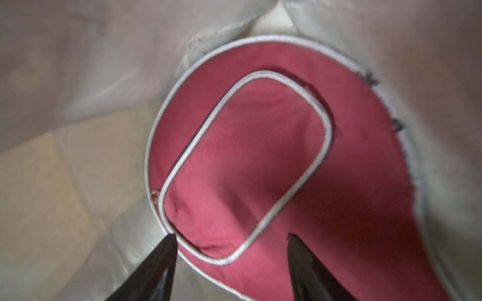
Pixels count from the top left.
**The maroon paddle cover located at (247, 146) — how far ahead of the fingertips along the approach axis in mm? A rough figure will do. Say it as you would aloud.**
Fifty-six millimetres

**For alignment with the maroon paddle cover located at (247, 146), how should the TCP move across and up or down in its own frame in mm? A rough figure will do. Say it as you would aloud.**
Right nine millimetres, up thirty millimetres

